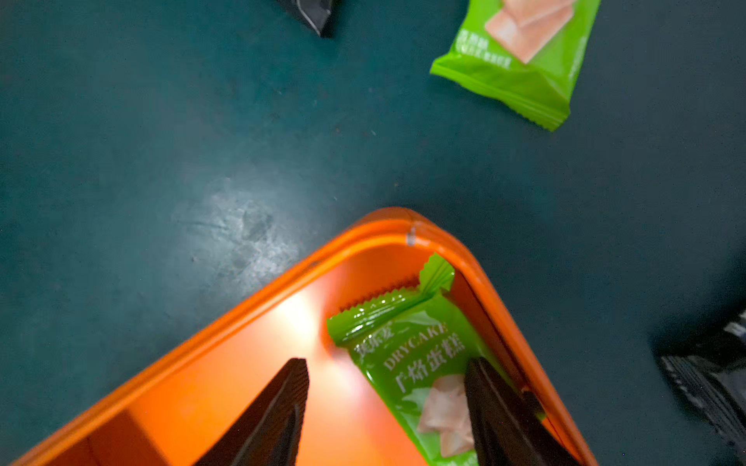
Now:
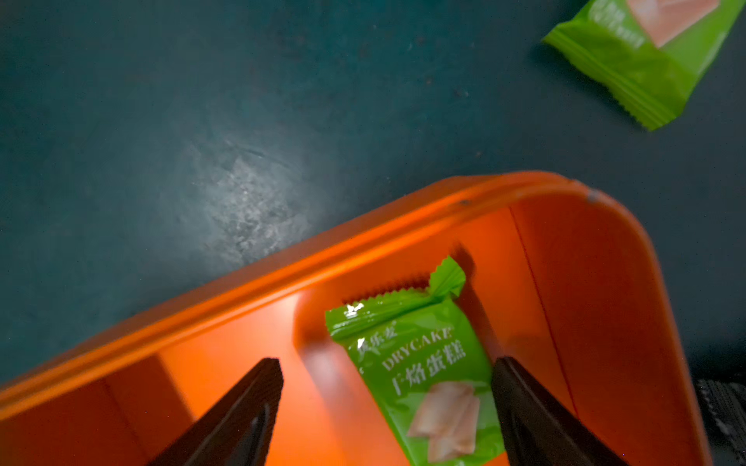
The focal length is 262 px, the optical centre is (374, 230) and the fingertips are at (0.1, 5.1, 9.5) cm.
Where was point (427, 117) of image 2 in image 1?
[343, 162]
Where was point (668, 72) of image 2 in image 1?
[545, 81]
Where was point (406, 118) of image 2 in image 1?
[325, 166]
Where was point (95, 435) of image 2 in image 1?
out of view
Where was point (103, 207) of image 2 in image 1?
[72, 297]
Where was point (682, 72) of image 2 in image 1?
[556, 79]
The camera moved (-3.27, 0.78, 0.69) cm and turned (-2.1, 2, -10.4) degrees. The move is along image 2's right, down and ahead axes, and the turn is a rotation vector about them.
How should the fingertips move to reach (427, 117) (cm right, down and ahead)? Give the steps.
In image 1: (343, 162)
Lens distortion: small
Corrected for the turn = (343, 162) rotated by (2.1, -2, 10.4) degrees = (347, 146)
Disparity in x = 347 - 427 = -80 px
Pixels from centre = 347 - 374 = -27 px
Depth = (focal length · move right - pixels from centre · move ahead) / disparity = (262 · (-3.27) - (-27) · 0.69) / (-80) = (-856.74 - (-18.63)) / (-80) = -838.11 / (-80) = 10.5 cm
Right of the camera ≈ 2.1 cm
Down from the camera ≈ -4.2 cm
Offset = (right, down, depth) - fingertips = (2.1, -4.2, 10.5) - (0.1, 5.1, 9.5) = (2.0, -9.3, 1.0) cm
Between the fingers? no
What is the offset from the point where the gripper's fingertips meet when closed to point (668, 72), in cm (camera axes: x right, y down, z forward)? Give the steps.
In image 1: (545, 81)
Lens distortion: small
Corrected for the turn = (545, 81) rotated by (2.1, -2, 10.4) degrees = (560, 104)
Disparity in x = 560 - 668 = -108 px
Pixels from centre = 560 - 374 = 186 px
Depth = (focal length · move right - pixels from centre · move ahead) / disparity = (262 · (-3.27) - 186 · 0.69) / (-108) = (-856.74 - 128.34) / (-108) = -985.08 / (-108) = 9.1 cm
Right of the camera ≈ 10.3 cm
Down from the camera ≈ -5.2 cm
Offset = (right, down, depth) - fingertips = (10.3, -5.2, 9.1) - (0.1, 5.1, 9.5) = (10.2, -10.3, -0.4) cm
Between the fingers? no
